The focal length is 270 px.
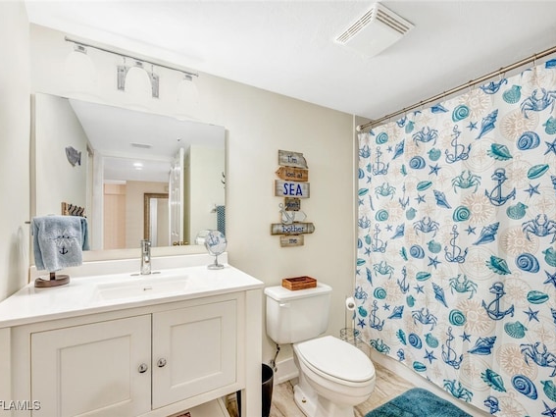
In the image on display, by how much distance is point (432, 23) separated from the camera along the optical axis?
1.31m

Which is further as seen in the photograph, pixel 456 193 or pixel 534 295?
pixel 456 193

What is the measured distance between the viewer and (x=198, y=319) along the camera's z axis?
1204 mm

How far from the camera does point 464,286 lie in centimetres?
162

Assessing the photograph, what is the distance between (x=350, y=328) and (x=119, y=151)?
7.62ft

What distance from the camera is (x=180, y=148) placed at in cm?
180

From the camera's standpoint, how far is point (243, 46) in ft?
5.02

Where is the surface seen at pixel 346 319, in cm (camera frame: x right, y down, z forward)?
(64, 102, 246)

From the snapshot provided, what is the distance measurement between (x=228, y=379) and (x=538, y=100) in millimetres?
2059

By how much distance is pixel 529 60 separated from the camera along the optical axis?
1.34 meters

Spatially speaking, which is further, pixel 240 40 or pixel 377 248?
pixel 377 248

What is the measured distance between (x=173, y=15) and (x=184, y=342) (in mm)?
1525

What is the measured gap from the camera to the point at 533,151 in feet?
4.37

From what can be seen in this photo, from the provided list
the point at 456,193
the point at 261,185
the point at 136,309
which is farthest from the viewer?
the point at 261,185

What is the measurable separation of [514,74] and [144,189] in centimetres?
244

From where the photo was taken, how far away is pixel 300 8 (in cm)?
125

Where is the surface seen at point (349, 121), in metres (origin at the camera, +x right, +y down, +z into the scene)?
(0.68, -0.82, 2.50)

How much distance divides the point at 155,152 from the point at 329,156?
4.61ft

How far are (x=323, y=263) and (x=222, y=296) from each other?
1.25 metres

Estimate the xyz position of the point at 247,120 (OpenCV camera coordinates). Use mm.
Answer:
(-221, -649, 1980)

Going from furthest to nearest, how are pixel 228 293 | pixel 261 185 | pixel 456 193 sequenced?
pixel 261 185 > pixel 456 193 > pixel 228 293

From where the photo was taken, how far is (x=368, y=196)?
2.35m

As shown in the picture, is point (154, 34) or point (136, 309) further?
point (154, 34)
